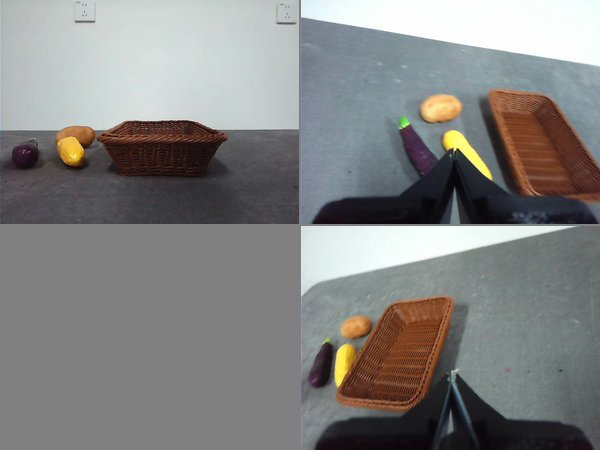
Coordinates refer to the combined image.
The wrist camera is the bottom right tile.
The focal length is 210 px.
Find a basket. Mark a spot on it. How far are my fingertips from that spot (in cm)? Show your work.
Where the fingertips would meet: at (454, 377), depth ≈ 13.4 cm
Basket: at (401, 351), depth ≈ 50.7 cm
Ahead = object depth − fingertip depth = 50.7 − 13.4 = 37.3 cm
Right of the fingertips ≈ -12.6 cm
Down from the fingertips ≈ 0.9 cm
Straight-line distance = √(ahead² + right² + down²) = √(37.3² + (-12.6)² + 0.9²) = 39.4 cm
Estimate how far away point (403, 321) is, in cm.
57.1
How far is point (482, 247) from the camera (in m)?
0.738
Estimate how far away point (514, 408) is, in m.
0.350
